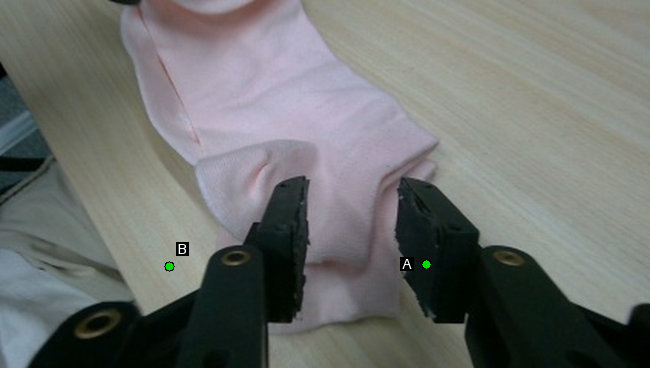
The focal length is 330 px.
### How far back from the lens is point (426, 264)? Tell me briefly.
Point (426, 264) lies at roughly 7.3 cm from the camera.

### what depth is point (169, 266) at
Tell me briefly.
Point (169, 266) lies at roughly 14.5 cm from the camera.

